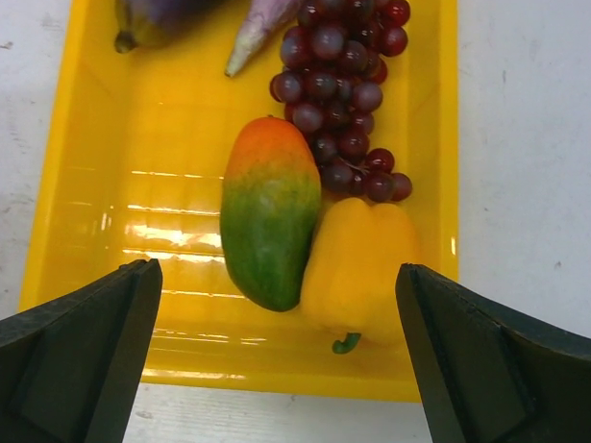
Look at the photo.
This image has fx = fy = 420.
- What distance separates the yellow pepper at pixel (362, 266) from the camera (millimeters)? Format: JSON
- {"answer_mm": 233}
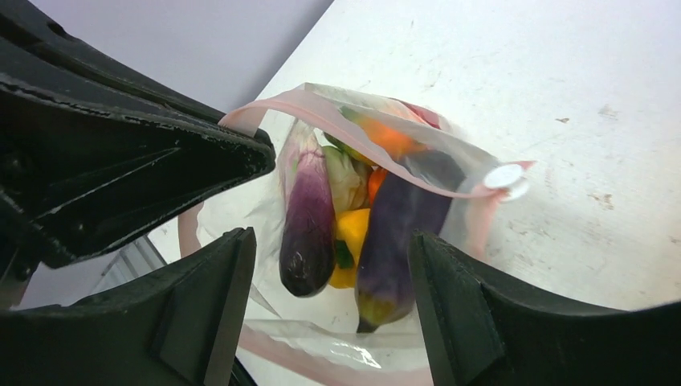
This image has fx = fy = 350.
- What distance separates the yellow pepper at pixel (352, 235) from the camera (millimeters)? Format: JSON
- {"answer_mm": 280}
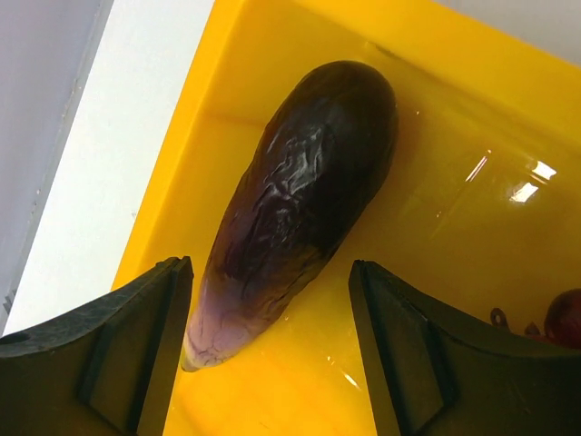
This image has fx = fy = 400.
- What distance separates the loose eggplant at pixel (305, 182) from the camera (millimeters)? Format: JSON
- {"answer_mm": 111}
